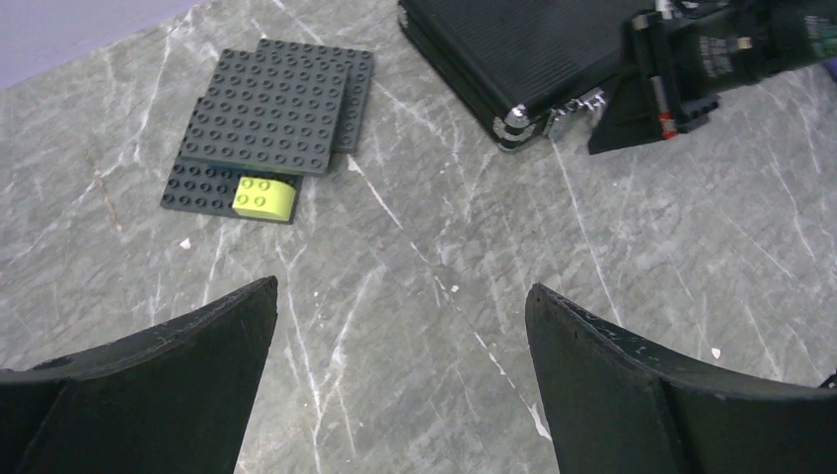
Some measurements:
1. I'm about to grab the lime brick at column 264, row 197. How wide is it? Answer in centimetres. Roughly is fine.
4 cm.
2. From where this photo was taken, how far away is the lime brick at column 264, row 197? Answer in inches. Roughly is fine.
15 in.
